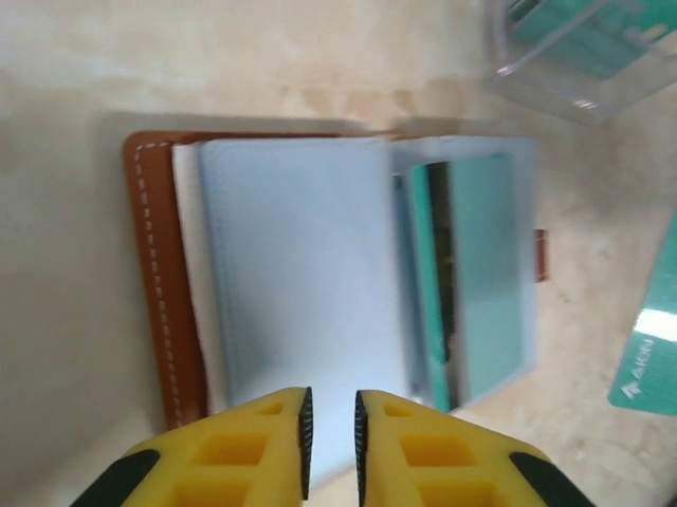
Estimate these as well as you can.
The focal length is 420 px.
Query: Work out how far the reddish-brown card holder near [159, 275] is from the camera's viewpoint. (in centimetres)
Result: Its depth is about 9.2 cm.
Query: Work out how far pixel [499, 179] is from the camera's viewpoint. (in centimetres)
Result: Its depth is about 14.8 cm.
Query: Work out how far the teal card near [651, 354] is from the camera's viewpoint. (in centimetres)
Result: Its depth is about 11.4 cm.
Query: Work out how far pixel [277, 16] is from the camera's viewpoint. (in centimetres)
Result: Its depth is about 11.3 cm.
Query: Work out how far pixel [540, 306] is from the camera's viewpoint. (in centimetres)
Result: Its depth is about 20.1 cm.
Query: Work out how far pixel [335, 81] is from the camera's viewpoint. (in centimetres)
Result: Its depth is about 12.5 cm.
